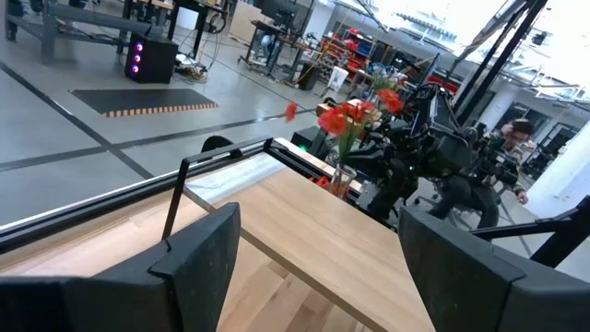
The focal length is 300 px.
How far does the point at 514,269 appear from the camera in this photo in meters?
0.063

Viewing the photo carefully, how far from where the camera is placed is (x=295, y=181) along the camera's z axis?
0.487 m

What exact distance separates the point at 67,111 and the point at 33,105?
0.619ft

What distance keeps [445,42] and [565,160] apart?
2047mm

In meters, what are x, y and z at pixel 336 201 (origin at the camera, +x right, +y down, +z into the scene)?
(0.065, 0.053, 0.484)

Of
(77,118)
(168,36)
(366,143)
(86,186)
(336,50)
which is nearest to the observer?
(366,143)

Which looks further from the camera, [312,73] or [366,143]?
[312,73]

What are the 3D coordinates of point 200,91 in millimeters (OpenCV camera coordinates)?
(-1178, -937, 3648)

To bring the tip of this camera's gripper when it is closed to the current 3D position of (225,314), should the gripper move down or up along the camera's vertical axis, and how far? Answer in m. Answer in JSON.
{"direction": "down", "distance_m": 0.178}

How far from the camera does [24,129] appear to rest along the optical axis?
1808 mm

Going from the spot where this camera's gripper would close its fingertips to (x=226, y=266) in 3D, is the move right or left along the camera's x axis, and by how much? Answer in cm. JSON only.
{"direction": "left", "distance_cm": 3.3}

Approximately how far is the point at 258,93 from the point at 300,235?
4.434 metres

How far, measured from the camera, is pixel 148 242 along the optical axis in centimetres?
45.1

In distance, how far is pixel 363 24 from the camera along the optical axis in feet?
14.530

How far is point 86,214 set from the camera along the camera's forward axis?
0.436 m

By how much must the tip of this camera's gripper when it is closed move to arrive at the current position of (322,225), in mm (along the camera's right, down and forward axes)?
(24, 58, 293)

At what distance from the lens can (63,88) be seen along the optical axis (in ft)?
7.853

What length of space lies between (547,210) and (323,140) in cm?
307.5

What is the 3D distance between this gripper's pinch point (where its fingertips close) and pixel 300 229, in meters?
0.273

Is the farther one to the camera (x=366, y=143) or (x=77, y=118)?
(x=77, y=118)

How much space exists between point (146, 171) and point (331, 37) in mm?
3621

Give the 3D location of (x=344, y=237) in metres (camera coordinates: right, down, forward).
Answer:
(0.063, 0.092, 0.399)

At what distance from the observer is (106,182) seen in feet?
5.602

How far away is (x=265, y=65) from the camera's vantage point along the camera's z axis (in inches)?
198.76

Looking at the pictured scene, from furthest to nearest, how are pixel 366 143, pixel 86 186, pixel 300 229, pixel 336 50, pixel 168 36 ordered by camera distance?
pixel 336 50 → pixel 168 36 → pixel 86 186 → pixel 366 143 → pixel 300 229

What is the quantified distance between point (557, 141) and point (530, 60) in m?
1.108

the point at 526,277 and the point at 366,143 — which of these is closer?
the point at 526,277
